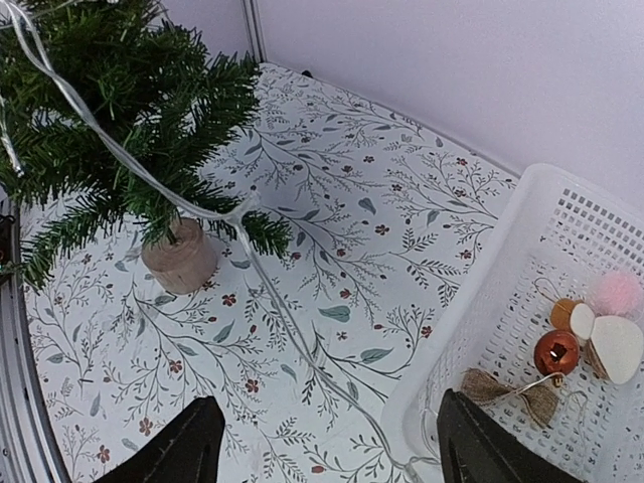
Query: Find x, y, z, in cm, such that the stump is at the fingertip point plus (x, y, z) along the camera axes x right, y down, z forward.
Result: (-15.3, -2.3, 25.6)
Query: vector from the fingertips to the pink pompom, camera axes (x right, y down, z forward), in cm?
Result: (32.5, 0.9, 18.5)
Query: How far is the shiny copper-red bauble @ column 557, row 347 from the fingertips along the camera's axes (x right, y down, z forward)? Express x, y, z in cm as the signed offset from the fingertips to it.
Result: (21.7, 4.8, 16.3)
